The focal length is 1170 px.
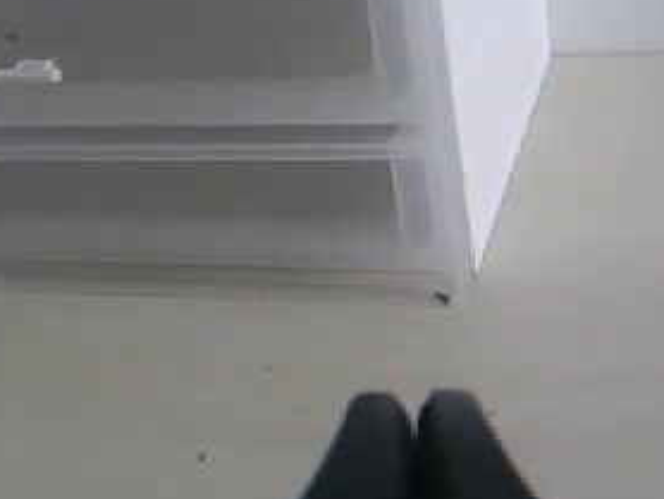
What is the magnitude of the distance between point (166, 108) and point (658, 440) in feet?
0.803

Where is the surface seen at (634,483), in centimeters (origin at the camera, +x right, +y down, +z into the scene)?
(9.7, 7.5, 38.0)

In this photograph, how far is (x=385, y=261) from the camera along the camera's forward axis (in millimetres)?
514

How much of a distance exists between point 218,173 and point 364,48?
0.093 m

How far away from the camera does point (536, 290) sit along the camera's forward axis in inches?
19.14

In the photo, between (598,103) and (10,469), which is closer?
(10,469)

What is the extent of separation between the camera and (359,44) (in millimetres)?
464

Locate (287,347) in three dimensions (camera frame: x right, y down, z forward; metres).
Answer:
(-0.018, 0.039, 0.483)

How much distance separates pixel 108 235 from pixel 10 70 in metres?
0.088

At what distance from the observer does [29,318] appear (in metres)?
0.539

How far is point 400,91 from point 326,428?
136 mm

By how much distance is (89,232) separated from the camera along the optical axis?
55.9cm

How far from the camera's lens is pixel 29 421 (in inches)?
18.52

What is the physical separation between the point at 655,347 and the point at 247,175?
0.617 ft

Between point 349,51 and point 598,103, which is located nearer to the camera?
point 349,51

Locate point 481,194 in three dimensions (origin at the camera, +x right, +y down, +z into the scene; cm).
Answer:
(6.5, -2.4, 51.2)

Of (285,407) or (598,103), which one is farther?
(598,103)

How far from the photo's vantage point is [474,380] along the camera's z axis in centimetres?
44.2

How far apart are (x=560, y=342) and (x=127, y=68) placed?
0.214m

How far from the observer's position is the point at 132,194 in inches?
21.18

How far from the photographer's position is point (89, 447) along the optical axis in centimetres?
44.9
